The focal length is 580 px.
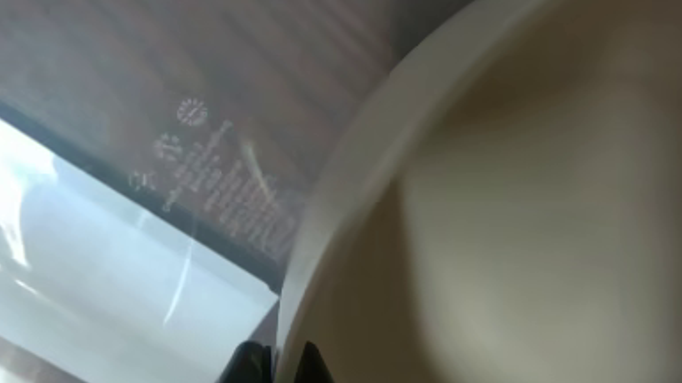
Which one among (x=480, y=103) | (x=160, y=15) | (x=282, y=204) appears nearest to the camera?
(x=480, y=103)

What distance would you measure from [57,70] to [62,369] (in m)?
0.114

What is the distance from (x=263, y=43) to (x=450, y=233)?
94mm

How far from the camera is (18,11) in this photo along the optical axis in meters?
0.172

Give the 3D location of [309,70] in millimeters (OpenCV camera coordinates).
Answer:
(-11, -41, 196)

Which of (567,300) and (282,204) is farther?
(282,204)

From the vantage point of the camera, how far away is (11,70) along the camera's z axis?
6.98 inches

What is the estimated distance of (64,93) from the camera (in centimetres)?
18.2

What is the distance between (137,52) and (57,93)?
1.20 inches

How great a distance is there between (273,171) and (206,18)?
57 millimetres

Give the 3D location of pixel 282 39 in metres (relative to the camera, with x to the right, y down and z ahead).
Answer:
(-0.020, -0.051, 0.191)

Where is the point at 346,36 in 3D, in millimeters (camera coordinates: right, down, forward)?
(1, -52, 195)

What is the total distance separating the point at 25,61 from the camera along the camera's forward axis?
0.177 m

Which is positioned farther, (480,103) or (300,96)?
(300,96)

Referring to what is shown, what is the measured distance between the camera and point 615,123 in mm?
138

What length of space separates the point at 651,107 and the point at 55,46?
170mm

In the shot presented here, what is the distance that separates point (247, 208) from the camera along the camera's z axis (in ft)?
0.675

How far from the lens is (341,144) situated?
19.4cm

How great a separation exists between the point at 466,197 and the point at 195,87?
0.101m

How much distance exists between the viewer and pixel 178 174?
0.648ft

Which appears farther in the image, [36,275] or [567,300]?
[36,275]

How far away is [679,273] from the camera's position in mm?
151

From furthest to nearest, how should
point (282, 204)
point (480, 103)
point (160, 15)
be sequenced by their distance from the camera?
point (282, 204)
point (160, 15)
point (480, 103)
